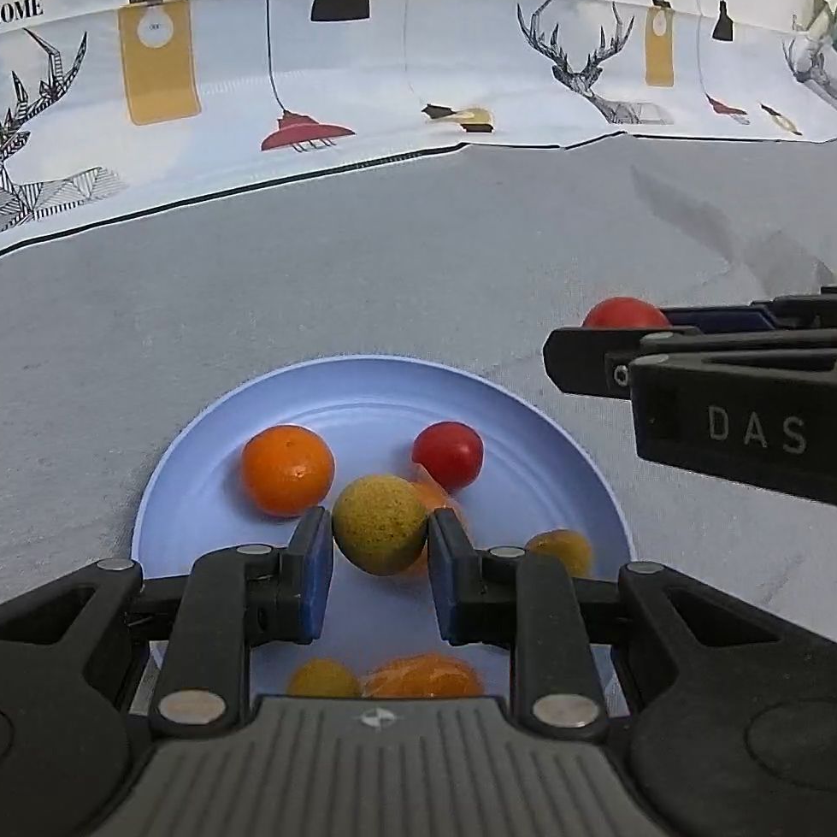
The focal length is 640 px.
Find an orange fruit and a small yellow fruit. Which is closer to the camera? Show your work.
Orange fruit: at (288, 462), depth ≈ 25.4 cm
Small yellow fruit: at (379, 513), depth ≈ 14.4 cm
Comparison: 14.4 < 25.4
Closer to the camera: small yellow fruit
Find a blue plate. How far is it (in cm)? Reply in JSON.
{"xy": [368, 404], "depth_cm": 30.7}
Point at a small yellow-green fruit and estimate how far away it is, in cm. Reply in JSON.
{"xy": [321, 674], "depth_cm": 20.1}
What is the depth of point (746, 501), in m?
0.308
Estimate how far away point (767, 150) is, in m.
0.693
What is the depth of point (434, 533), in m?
0.132
